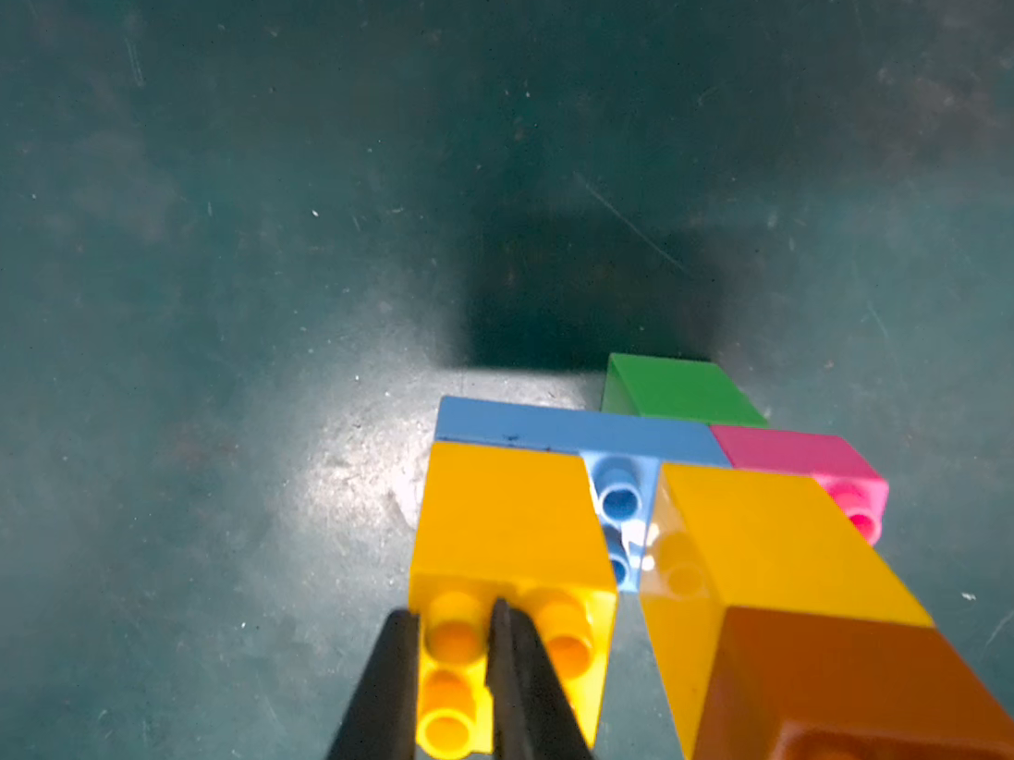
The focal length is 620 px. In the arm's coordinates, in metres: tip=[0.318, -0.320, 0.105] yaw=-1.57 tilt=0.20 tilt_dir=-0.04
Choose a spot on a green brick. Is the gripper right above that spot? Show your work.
Green brick: pixel (649, 386)
Going straight down, the gripper lands at: (460, 654)
Gap right in the picture: about 0.048 m
Gap up in the picture: about 0.015 m
Picture right, in the arm's axes = (cos(yaw), sin(yaw)) = (cos(-1.57), sin(-1.57)) = (0.001, -1.000)
Picture up, in the arm's axes = (-sin(yaw), cos(yaw)) = (1.000, 0.001)
Move = gap right * picture right + gap up * picture up = 0.048 * (0.001, -1.000) + 0.015 * (1.000, 0.001) = (0.015, -0.048) m
Goal = tip + move = (0.318, -0.320) + (0.015, -0.048) = (0.333, -0.368) m
Distance to move = sqrt(0.015^2 + (-0.048)^2) = 0.050 m
Lined up (within 0.02 m)? 0.050 >= 0.02, so no
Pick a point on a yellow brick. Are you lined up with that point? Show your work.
Yellow brick: pixel (507, 517)
Going straight down, the gripper lands at: (460, 654)
Gap right in the picture: about 0.008 m
Gap up in the picture: about 0.015 m
Picture right, in the arm's axes = (cos(yaw), sin(yaw)) = (cos(-1.57), sin(-1.57)) = (0.001, -1.000)
Picture up, in the arm's axes = (-sin(yaw), cos(yaw)) = (1.000, 0.001)
Move = gap right * picture right + gap up * picture up = 0.008 * (0.001, -1.000) + 0.015 * (1.000, 0.001) = (0.015, -0.008) m
Goal = tip + move = (0.318, -0.320) + (0.015, -0.008) = (0.333, -0.328) m
Distance to move = sqrt(0.015^2 + (-0.008)^2) = 0.017 m
Lined up (within 0.02 m)? 0.017 < 0.02, so yes
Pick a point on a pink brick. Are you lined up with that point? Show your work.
Pink brick: pixel (766, 451)
Going straight down, the gripper lands at: (460, 654)
Gap right in the picture: about 0.063 m
Gap up in the picture: about 0.013 m
Picture right, in the arm's axes = (cos(yaw), sin(yaw)) = (cos(-1.57), sin(-1.57)) = (0.001, -1.000)
Picture up, in the arm's axes = (-sin(yaw), cos(yaw)) = (1.000, 0.001)
Move = gap right * picture right + gap up * picture up = 0.063 * (0.001, -1.000) + 0.013 * (1.000, 0.001) = (0.013, -0.063) m
Goal = tip + move = (0.318, -0.320) + (0.013, -0.063) = (0.331, -0.383) m
Distance to move = sqrt(0.013^2 + (-0.063)^2) = 0.064 m
Lined up (within 0.02 m)? 0.064 >= 0.02, so no
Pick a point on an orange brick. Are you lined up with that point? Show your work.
Orange brick: pixel (859, 744)
Going straight down, the gripper lands at: (460, 654)
Gap right in the picture: about 0.047 m
Gap up in the picture: about 0.008 m (measured parallel to the ground, though from here the point appears below the landing spot)
Picture right, in the arm's axes = (cos(yaw), sin(yaw)) = (cos(-1.57), sin(-1.57)) = (0.001, -1.000)
Picture up, in the arm's axes = (-sin(yaw), cos(yaw)) = (1.000, 0.001)
Move = gap right * picture right + gap up * picture up = 0.047 * (0.001, -1.000) + 0.008 * (1.000, 0.001) = (0.008, -0.047) m
Goal = tip + move = (0.318, -0.320) + (0.008, -0.047) = (0.326, -0.367) m
Distance to move = sqrt(0.008^2 + (-0.047)^2) = 0.048 m
Lined up (within 0.02 m)? 0.048 >= 0.02, so no
